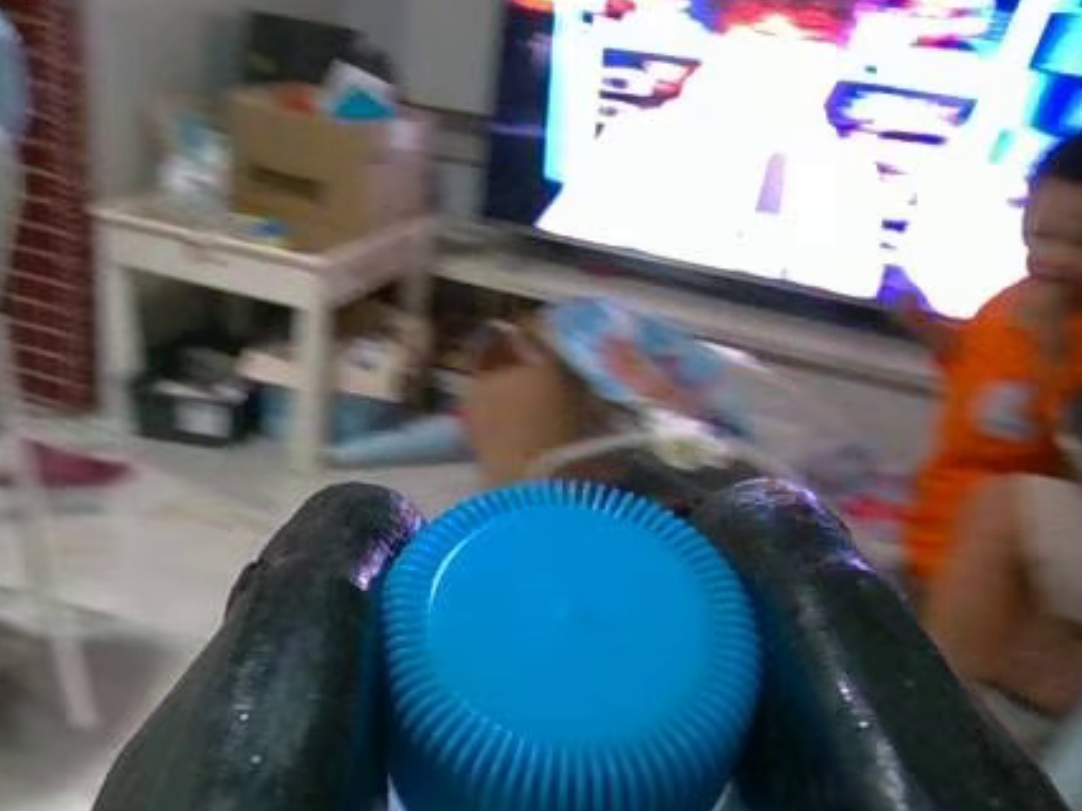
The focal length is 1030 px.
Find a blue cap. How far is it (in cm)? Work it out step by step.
Position in the image: (568, 634)
Opposite edges: (391, 694), (756, 681)
Size in the image = √((756 − 391)² + (694 − 681)²) = 365 px
Actual size ≈ 2.6 cm
Depth = focal length × actual size ÷ size in the image = 1030 × 2.6 ÷ 365 = 7.3 cm
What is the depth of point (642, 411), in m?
1.450
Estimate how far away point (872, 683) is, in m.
0.065
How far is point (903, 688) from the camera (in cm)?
6.5
